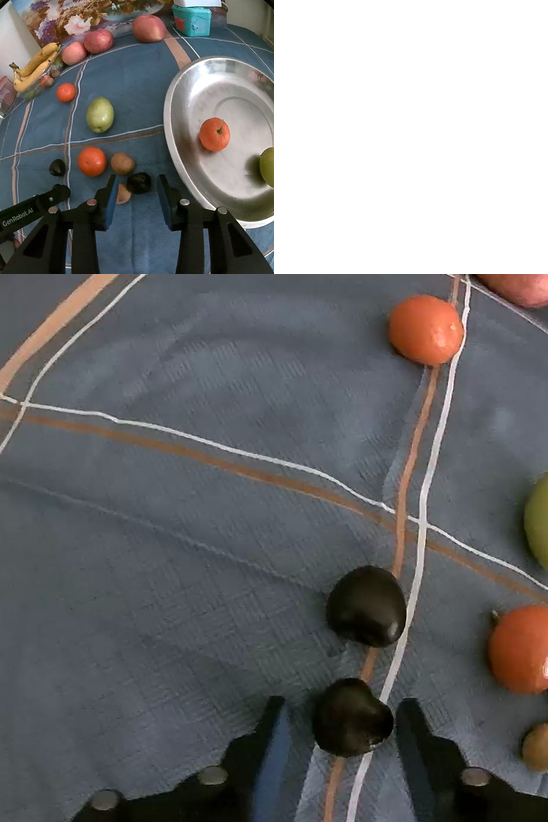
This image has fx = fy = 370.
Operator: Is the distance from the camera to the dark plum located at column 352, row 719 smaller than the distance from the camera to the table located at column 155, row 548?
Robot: Yes.
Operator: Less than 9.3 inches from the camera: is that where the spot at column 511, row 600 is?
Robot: Yes.
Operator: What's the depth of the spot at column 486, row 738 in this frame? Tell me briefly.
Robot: Maybe 4.5 inches.
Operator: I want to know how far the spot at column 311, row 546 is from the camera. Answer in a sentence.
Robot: That's 5.2 inches.
